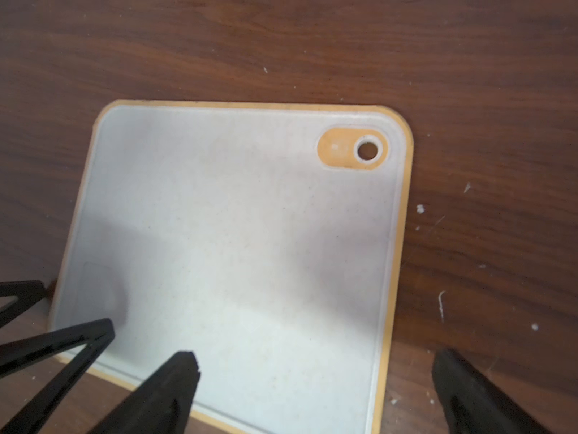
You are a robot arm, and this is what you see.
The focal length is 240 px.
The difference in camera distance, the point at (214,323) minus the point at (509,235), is 4 centimetres.
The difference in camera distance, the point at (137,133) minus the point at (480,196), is 8 centimetres.
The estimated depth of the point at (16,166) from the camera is 26 centimetres.
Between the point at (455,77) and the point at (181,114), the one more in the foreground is the point at (455,77).
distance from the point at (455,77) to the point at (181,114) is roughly 20 centimetres
